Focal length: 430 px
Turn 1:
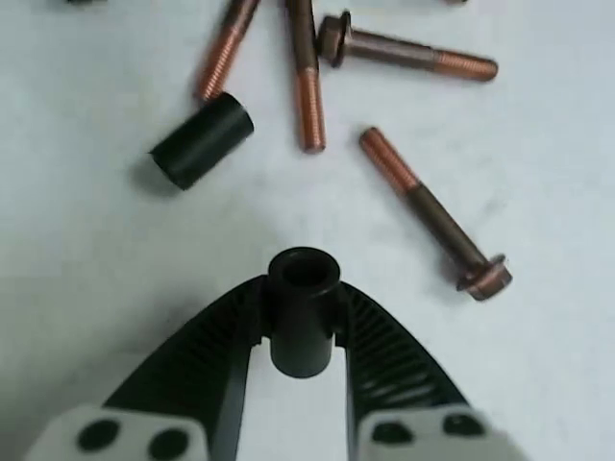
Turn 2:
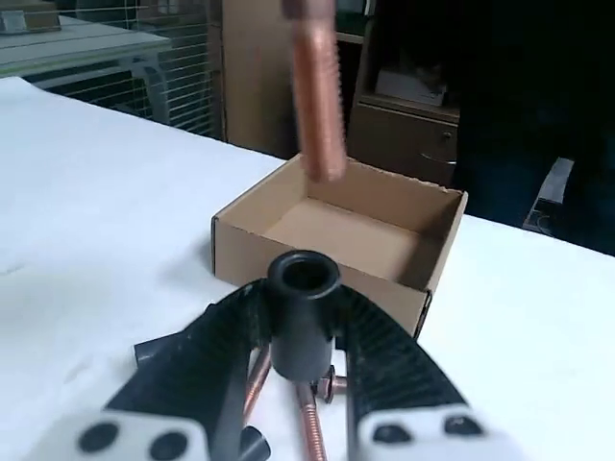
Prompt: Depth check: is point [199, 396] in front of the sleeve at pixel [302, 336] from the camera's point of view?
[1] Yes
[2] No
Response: [1]

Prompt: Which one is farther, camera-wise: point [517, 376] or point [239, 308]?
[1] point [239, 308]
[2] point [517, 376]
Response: [2]

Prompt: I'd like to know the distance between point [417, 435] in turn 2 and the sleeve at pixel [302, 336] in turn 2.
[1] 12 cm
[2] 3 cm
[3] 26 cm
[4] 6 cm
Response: [4]

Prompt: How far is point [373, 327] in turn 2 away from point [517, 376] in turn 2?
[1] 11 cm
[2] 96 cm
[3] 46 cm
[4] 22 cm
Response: [4]

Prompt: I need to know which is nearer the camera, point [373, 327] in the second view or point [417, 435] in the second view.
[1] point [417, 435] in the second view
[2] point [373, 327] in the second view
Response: [1]

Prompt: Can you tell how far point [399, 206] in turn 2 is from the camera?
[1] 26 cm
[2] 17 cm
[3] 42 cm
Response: [3]

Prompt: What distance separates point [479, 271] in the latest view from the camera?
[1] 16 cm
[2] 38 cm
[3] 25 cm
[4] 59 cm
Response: [2]

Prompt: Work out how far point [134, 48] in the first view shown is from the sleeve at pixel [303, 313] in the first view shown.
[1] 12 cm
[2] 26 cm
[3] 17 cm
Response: [1]

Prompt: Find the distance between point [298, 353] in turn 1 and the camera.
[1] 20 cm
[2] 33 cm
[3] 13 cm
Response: [3]

